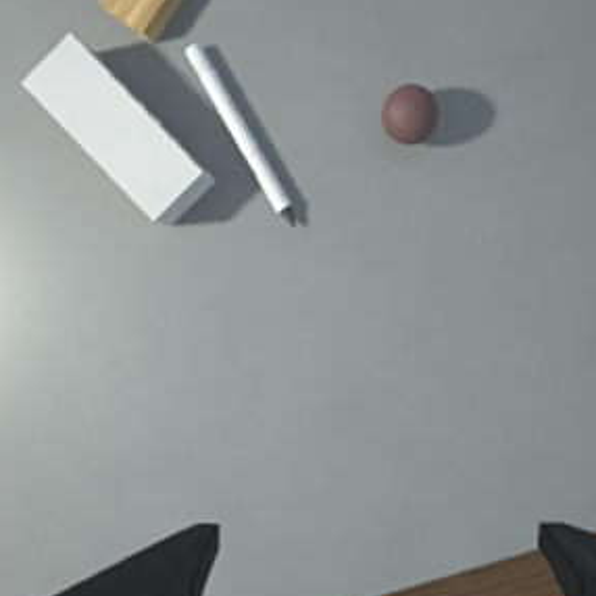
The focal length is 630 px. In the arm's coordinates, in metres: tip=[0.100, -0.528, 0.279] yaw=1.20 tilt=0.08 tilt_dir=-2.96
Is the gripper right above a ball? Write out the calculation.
Ball: pixel (409, 113)
Where the gripper would land: (371, 374)
Offset right in the image ≈ 0.024 m
Offset up in the image ≈ 0.178 m
Image right, in the arm's axes = (cos(yaw), sin(yaw)) = (cos(1.20), sin(1.20)) = (0.362, 0.932)
Image up, in the arm's axes = (-sin(yaw), cos(yaw)) = (-0.932, 0.362)
Move = offset right · image right + offset up · image up = 0.024 · (0.362, 0.932) + 0.178 · (-0.932, 0.362) = (-0.157, 0.087) m
New position = tip + move = (0.100, -0.528) + (-0.157, 0.087) = (-0.057, -0.441) m
Distance to move = √((-0.157)² + 0.087²) = 0.179 m
Lined up (within 0.02 m)? 0.179 ≥ 0.02, so no
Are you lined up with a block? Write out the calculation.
Block: pixel (117, 132)
Where the gripper would land: (371, 374)
Offset right in the image ≈ -0.170 m
Offset up in the image ≈ 0.168 m
Image right, in the arm's axes = (cos(yaw), sin(yaw)) = (cos(1.20), sin(1.20)) = (0.362, 0.932)
Image up, in the arm's axes = (-sin(yaw), cos(yaw)) = (-0.932, 0.362)
Move = offset right · image right + offset up · image up = -0.170 · (0.362, 0.932) + 0.168 · (-0.932, 0.362) = (-0.218, -0.098) m
New position = tip + move = (0.100, -0.528) + (-0.218, -0.098) = (-0.118, -0.626) m
Distance to move = √((-0.218)² + (-0.098)²) = 0.239 m
Lined up (within 0.02 m)? 0.239 ≥ 0.02, so no
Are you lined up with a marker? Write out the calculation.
Marker: pixel (240, 132)
Where the gripper would land: (371, 374)
Offset right in the image ≈ -0.092 m
Offset up in the image ≈ 0.173 m
Image right, in the arm's axes = (cos(yaw), sin(yaw)) = (cos(1.20), sin(1.20)) = (0.362, 0.932)
Image up, in the arm's axes = (-sin(yaw), cos(yaw)) = (-0.932, 0.362)
Move = offset right · image right + offset up · image up = -0.092 · (0.362, 0.932) + 0.173 · (-0.932, 0.362) = (-0.195, -0.023) m
New position = tip + move = (0.100, -0.528) + (-0.195, -0.023) = (-0.095, -0.551) m
Distance to move = √((-0.195)² + (-0.023)²) = 0.196 m
Lined up (within 0.02 m)? 0.196 ≥ 0.02, so no
